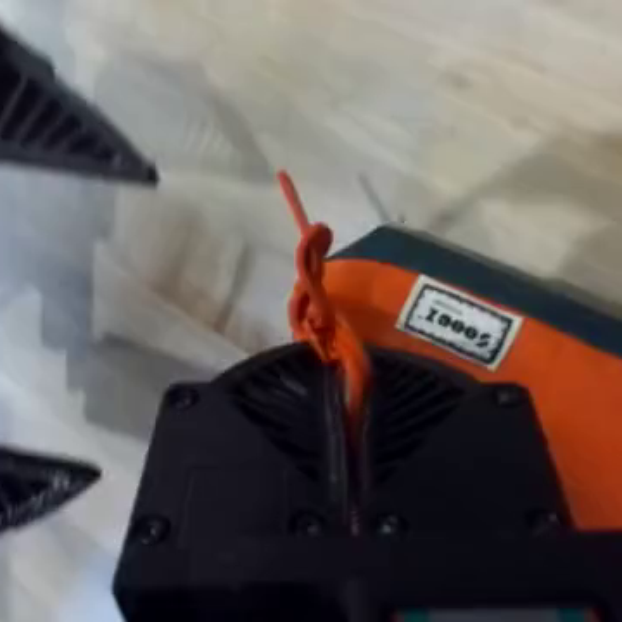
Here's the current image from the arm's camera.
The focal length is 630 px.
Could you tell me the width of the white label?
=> 0.019 metres
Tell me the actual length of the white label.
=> 0.037 metres
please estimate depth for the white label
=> 0.208 metres
